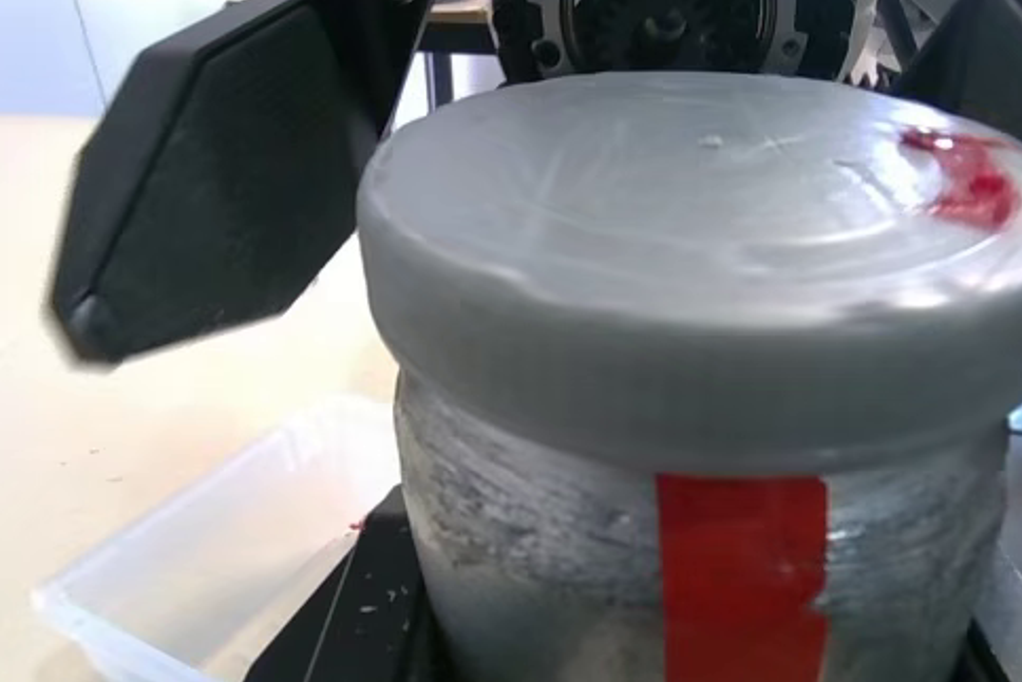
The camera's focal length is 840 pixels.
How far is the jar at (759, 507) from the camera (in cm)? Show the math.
Physical span ≈ 4.3 cm
Endpoints: (408, 507), (1001, 507)
Apparent span = 1001 − 408 = 593 px
Depth = focal length × physical span / apparent span = 840 × 4.3 / 593 = 6.1 cm
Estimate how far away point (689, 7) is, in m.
0.104
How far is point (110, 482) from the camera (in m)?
0.290
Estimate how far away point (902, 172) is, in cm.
6.1
